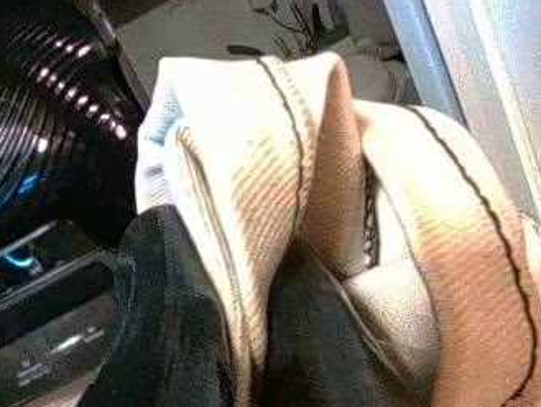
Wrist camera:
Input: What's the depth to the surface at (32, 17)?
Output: The surface at (32, 17) sits about 731 mm away.
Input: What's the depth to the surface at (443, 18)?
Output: The surface at (443, 18) sits about 315 mm away.
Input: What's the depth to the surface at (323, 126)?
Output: The surface at (323, 126) sits about 86 mm away.
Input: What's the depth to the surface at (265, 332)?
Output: The surface at (265, 332) sits about 73 mm away.
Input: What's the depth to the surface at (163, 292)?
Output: The surface at (163, 292) sits about 71 mm away.
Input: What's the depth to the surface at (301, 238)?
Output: The surface at (301, 238) sits about 86 mm away.
